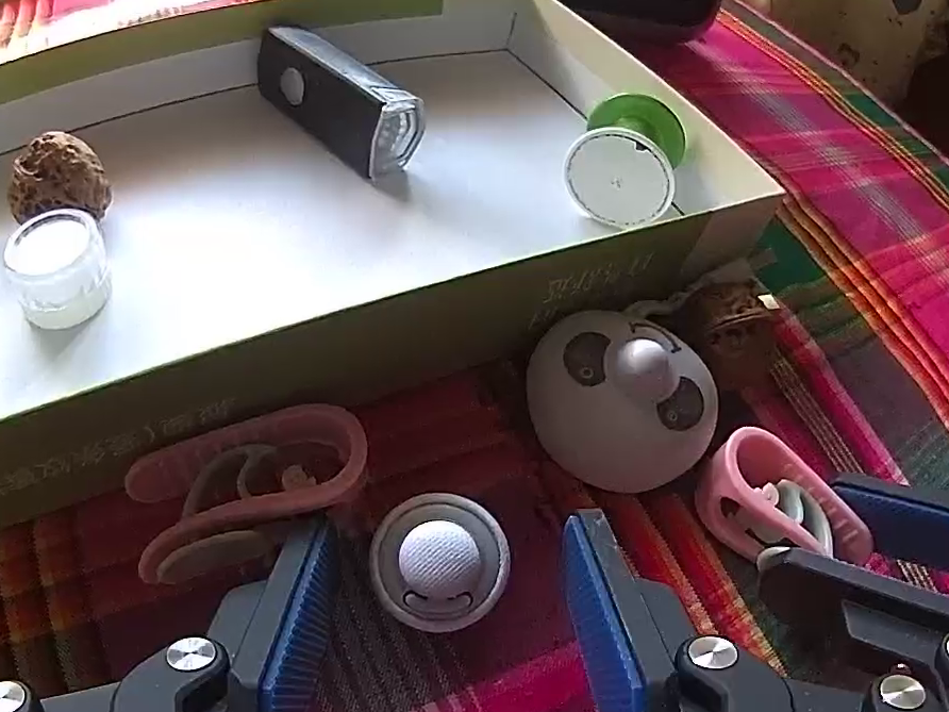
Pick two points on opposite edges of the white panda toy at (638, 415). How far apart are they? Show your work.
Real size: about 4.4 cm
Endpoints: (536, 349), (701, 455)
Size in the image = sqrt((701 - 536)^2 + (455 - 349)^2) = 196 px
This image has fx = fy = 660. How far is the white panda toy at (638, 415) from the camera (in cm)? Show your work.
Depth = focal length * real size / size in the image = 660 * 4.4 / 196 = 14.8 cm
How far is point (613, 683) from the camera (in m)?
0.080
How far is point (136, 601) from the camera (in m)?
0.112
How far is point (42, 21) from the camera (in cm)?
25.1
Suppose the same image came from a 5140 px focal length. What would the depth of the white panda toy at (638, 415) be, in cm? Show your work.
Depth = focal length * real size / size in the image = 5140 * 4.4 / 196 = 115.4 cm
